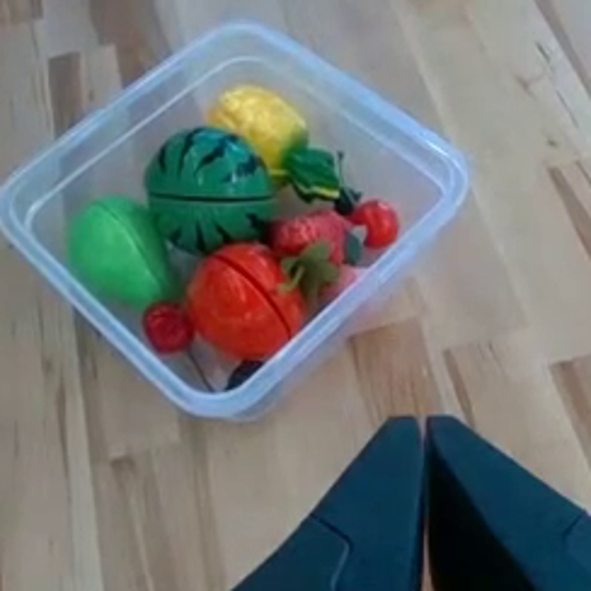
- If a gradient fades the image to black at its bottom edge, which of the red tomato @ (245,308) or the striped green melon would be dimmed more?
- The red tomato.
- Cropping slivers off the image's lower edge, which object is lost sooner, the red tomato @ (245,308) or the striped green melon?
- The red tomato.
